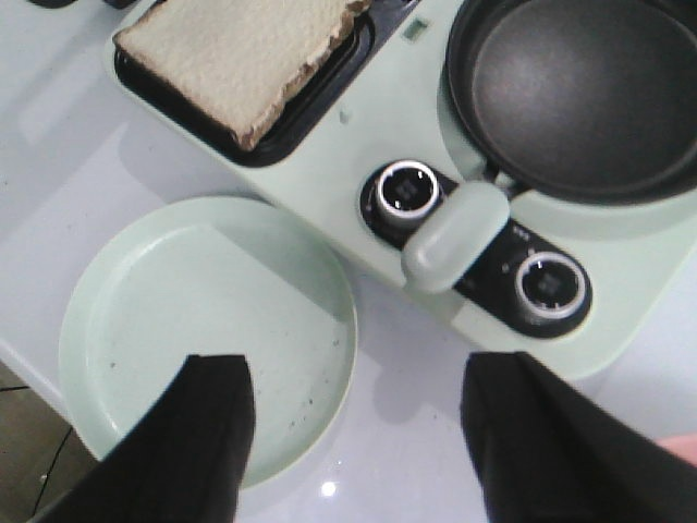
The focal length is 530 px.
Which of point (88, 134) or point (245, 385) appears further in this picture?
point (88, 134)

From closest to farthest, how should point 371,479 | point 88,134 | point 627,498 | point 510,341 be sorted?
1. point 627,498
2. point 510,341
3. point 371,479
4. point 88,134

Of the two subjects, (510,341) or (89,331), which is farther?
(89,331)

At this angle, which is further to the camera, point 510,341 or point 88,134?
point 88,134

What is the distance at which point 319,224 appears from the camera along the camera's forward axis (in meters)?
0.299

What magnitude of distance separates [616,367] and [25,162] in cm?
42.1

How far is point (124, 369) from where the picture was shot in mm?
342

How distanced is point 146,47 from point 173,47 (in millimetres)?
16

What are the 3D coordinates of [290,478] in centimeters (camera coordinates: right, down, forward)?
(-3.2, 13.6, 31.9)

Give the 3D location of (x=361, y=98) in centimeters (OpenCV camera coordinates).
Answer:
(0.9, -8.8, 31.5)

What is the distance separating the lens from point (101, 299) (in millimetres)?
352

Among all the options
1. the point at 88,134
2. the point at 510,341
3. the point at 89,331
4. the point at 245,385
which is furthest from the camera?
the point at 88,134

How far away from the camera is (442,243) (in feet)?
0.814

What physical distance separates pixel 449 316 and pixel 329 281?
3.50 inches

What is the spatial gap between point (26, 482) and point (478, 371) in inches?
51.18

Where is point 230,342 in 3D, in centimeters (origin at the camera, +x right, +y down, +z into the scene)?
(-7.3, 5.9, 34.0)

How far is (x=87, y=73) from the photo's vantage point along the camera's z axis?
0.406 metres

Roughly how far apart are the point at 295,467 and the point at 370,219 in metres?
0.155

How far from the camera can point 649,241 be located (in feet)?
0.916

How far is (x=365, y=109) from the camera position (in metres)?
0.313

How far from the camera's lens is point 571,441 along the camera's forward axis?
81 millimetres

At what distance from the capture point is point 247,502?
0.318 metres

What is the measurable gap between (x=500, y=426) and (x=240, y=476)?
0.164 feet
